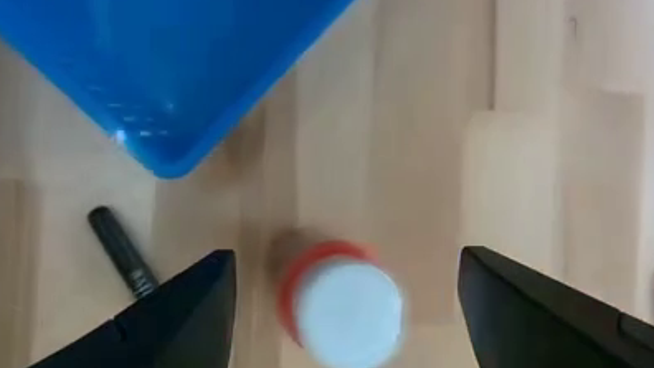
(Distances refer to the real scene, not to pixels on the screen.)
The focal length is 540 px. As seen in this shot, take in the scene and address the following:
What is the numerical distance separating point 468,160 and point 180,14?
139 mm

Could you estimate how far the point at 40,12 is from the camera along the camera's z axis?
8.30 inches

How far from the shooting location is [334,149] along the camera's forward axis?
0.760 ft

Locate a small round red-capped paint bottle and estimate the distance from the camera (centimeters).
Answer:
[339,304], 13.2 centimeters

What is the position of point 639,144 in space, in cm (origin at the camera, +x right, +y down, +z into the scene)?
(14.6, -1.9, 25.6)

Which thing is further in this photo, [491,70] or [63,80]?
[491,70]

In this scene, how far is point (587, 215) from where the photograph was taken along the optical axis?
9.86 inches

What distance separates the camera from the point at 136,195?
21.8cm

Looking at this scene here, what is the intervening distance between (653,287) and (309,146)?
0.573ft

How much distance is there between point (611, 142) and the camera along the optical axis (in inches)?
9.97

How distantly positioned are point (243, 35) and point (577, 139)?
0.158 m

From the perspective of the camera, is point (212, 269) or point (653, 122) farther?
point (653, 122)

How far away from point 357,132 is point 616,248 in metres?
0.133

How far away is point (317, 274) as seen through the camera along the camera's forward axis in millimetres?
134

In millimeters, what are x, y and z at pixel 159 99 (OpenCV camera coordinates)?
(-69, -35, 219)

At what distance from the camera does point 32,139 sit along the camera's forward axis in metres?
0.211

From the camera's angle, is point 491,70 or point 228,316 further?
point 491,70

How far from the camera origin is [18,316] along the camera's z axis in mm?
209
